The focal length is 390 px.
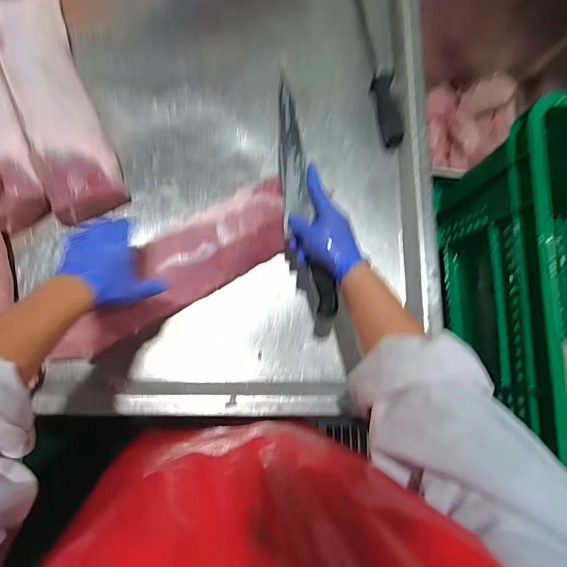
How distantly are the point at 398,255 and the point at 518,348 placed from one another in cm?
21.7

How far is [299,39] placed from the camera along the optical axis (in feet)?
2.461

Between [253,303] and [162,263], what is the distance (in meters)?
0.161

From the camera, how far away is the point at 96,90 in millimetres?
684

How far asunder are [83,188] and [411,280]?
1.753 ft

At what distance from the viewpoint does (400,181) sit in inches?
27.41

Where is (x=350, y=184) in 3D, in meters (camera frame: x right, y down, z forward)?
(0.109, -0.163, 0.688)

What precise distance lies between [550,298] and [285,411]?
0.364 metres

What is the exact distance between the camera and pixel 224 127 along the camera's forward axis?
0.696 metres

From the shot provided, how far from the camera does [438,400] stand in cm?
38.6

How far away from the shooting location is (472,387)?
0.392 m

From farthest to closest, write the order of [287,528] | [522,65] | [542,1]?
1. [522,65]
2. [542,1]
3. [287,528]

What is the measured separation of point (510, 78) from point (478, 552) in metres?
1.576

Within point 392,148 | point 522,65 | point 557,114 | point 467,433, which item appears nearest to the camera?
point 467,433

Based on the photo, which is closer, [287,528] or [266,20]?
[287,528]

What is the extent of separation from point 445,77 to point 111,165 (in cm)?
140.3

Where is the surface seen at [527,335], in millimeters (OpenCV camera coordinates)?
(311, 71, 534)

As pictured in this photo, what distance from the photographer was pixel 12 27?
0.635 meters

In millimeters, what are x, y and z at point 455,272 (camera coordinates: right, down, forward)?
(288, -15, 700)

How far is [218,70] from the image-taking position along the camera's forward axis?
0.717 meters

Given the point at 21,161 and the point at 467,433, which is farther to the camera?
the point at 21,161

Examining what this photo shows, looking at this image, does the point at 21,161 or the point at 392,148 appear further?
the point at 392,148

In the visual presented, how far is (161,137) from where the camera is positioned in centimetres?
68.0
